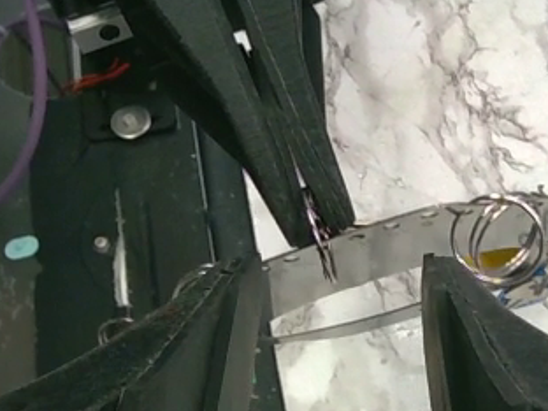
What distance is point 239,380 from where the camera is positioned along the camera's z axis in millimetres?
137

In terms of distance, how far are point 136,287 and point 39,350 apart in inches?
2.89

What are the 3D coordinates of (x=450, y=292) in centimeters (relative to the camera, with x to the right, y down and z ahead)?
(3.0, 1.5, 11.6)

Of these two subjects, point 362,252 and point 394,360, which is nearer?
point 362,252

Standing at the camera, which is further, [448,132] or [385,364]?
[448,132]

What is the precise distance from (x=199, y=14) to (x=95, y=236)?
384 millimetres

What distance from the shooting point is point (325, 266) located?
0.564 feet

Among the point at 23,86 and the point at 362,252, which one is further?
the point at 23,86

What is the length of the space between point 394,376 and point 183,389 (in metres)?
0.382

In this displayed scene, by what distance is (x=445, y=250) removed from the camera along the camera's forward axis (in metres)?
0.173

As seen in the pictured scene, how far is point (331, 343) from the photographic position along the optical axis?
0.472 m

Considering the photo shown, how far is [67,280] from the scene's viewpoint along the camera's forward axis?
50.6 centimetres

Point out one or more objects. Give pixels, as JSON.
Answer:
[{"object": "keys", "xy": [515, 264]}, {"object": "keyring", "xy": [320, 229]}]

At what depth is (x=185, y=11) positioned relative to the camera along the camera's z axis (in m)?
0.156

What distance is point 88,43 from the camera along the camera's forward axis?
0.702 ft

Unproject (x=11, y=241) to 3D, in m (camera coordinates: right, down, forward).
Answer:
(-0.186, 0.025, 0.521)

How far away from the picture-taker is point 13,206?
53.4 centimetres
